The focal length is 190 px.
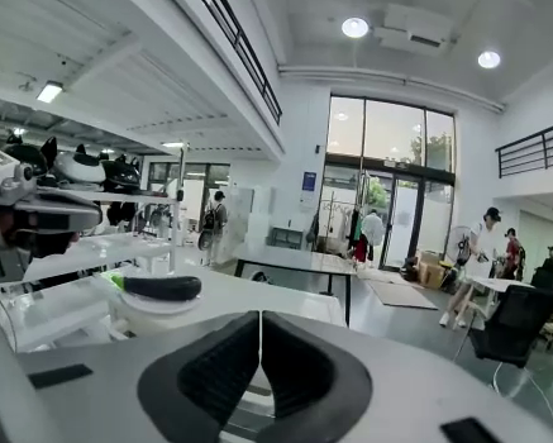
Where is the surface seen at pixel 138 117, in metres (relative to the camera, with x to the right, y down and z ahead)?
(-2.556, -1.962, 2.801)

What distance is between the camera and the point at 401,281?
3673mm

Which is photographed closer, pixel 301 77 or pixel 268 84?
pixel 268 84

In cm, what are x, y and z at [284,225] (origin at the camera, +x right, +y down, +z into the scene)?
(18.3, 10.9, 458.8)

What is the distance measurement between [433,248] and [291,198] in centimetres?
386.8

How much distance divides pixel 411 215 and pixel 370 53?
4.200 m

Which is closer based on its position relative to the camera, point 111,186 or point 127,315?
point 127,315

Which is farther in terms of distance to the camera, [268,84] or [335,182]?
[335,182]

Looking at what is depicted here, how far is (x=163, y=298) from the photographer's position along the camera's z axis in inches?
10.95

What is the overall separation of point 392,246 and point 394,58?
185.94 inches

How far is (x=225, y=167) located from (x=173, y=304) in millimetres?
5162

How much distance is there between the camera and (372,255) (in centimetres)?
435.2

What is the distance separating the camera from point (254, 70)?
2704 millimetres

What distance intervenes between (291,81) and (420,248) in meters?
5.398

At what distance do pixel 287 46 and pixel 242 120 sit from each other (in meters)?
3.361

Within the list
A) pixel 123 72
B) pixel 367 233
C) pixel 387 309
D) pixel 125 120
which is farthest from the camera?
pixel 367 233

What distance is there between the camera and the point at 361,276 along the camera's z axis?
3.816 meters

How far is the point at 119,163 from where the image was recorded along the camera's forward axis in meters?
1.094

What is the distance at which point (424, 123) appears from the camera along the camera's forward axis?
403.1 centimetres

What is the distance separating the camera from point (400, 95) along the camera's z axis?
383.6 centimetres

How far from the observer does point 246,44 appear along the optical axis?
7.302ft

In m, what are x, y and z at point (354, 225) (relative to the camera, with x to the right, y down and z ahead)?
(1.695, 0.099, 3.996)

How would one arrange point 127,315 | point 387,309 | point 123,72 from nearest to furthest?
point 127,315 < point 123,72 < point 387,309
